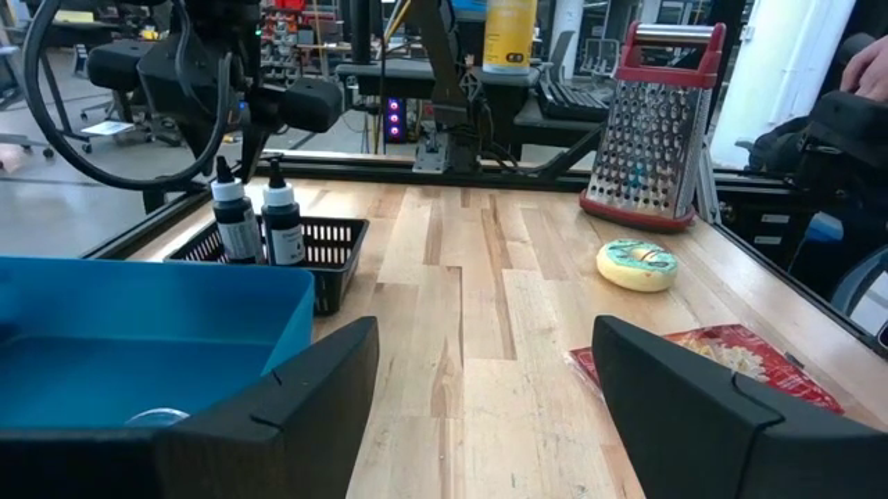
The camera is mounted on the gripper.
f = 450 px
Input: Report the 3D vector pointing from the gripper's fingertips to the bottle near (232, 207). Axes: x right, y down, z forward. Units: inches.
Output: [-8.1, -2.4, 11.7]
